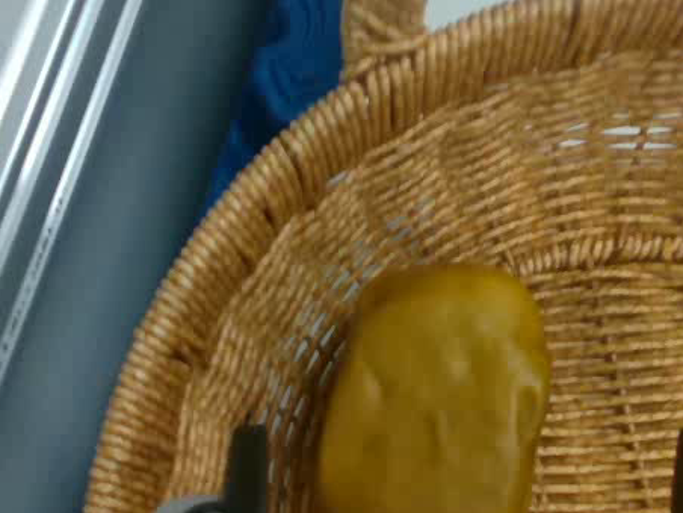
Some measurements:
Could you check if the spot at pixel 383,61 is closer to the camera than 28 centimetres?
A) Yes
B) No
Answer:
A)
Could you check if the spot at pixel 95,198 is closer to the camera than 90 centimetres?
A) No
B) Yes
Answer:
B)
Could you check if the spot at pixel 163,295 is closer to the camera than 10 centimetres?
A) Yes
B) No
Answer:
B)
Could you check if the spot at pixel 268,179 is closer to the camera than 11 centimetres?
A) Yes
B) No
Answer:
B)
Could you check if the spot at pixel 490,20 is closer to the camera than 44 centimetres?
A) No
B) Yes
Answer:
B)
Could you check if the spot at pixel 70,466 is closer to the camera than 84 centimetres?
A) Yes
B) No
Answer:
A)
